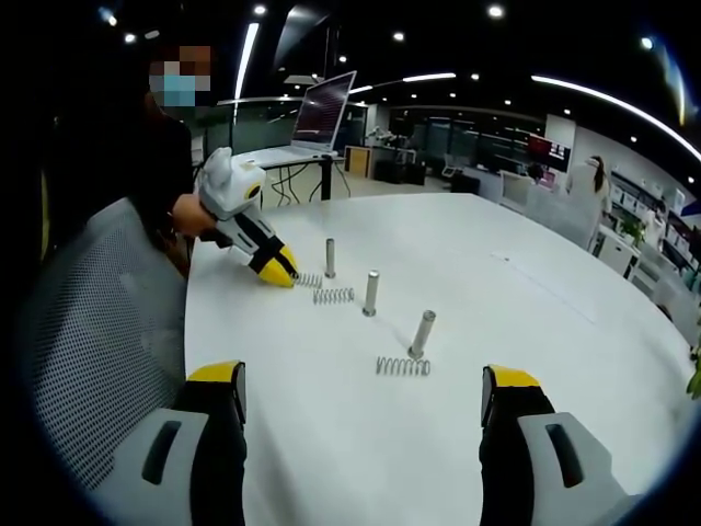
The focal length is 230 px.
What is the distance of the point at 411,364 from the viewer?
0.718ft

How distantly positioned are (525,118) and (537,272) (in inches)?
225.12

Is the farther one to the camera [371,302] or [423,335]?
[371,302]

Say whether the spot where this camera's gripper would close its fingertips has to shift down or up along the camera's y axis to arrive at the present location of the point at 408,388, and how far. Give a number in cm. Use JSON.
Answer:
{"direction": "down", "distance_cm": 5.2}

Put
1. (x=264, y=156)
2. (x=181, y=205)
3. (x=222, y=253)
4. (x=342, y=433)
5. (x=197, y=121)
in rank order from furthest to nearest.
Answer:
(x=197, y=121), (x=264, y=156), (x=222, y=253), (x=181, y=205), (x=342, y=433)

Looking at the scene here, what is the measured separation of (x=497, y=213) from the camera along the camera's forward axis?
0.81 m

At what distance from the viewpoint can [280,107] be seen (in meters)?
4.48

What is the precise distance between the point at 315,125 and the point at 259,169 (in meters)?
0.46

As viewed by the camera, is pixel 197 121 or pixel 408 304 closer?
pixel 408 304

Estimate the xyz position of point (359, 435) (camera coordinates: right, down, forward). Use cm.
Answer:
(0.0, 13.6, 15.2)

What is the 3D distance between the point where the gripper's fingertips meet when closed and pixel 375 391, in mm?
84

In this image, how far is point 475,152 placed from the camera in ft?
14.41

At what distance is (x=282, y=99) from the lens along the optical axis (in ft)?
14.43

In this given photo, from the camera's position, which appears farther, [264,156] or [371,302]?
[264,156]

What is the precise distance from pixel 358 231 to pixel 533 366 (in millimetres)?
411

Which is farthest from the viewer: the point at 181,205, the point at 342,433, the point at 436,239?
the point at 436,239

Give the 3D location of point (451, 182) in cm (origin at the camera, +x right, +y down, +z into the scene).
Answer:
(190.8, -176.6, 431.4)

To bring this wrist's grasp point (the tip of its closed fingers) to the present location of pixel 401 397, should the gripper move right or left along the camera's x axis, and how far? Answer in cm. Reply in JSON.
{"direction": "right", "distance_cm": 3.4}

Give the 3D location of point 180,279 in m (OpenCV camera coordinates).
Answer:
(-0.283, 0.019, 0.287)

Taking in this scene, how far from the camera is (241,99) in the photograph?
4025 millimetres

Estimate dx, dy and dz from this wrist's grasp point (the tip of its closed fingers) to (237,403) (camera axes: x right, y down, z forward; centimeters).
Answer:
(-4.7, -1.4, -6.3)

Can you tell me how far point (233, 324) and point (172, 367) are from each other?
0.10m

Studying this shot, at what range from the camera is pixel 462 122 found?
435.6cm

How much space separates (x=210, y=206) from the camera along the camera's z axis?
0.24m

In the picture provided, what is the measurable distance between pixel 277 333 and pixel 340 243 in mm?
238

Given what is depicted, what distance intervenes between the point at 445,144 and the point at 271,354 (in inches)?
229.17

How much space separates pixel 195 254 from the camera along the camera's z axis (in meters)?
0.37
